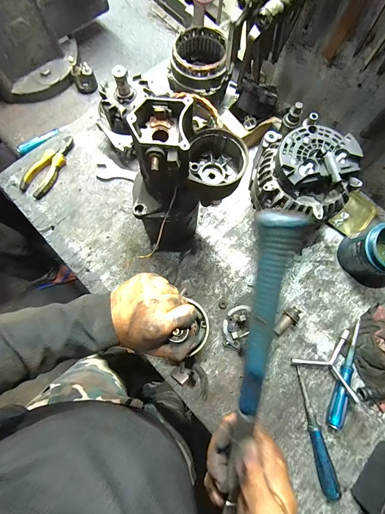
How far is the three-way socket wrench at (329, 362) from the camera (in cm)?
45.7
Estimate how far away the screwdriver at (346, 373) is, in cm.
46.2
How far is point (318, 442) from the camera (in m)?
0.425
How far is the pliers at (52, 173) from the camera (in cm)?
55.2
